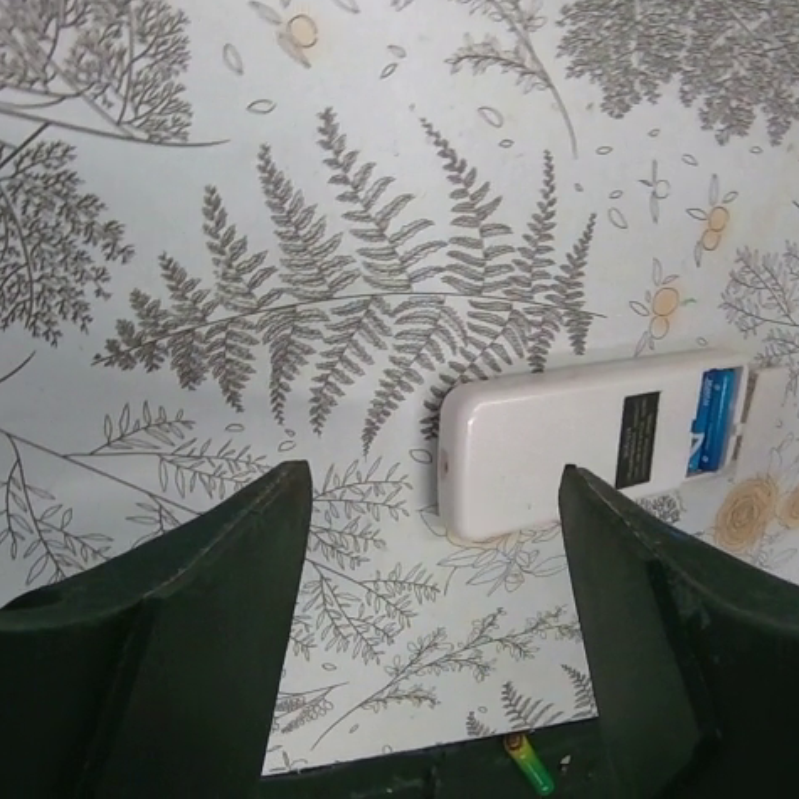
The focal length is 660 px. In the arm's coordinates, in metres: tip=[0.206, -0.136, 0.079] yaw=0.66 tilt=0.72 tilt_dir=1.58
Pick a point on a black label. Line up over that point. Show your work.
Black label: pixel (640, 407)
Where the gripper would land: (340, 399)
Offset right in the picture: about 0.103 m
Offset up in the picture: about -0.012 m
Picture right, in the arm's axes = (cos(yaw), sin(yaw)) = (cos(0.66), sin(0.66)) = (0.790, 0.613)
Picture up, in the arm's axes = (-sin(yaw), cos(yaw)) = (-0.613, 0.790)
Move = offset right * picture right + offset up * picture up = 0.103 * (0.790, 0.613) + (-0.012) * (-0.613, 0.790) = (0.089, 0.054) m
Target = tip + move = (0.206, -0.136) + (0.089, 0.054) = (0.295, -0.082) m
Distance to move = sqrt(0.089^2 + 0.054^2) = 0.104 m
Lined up before moving (within 0.02 m)? 0.104 >= 0.02, so no
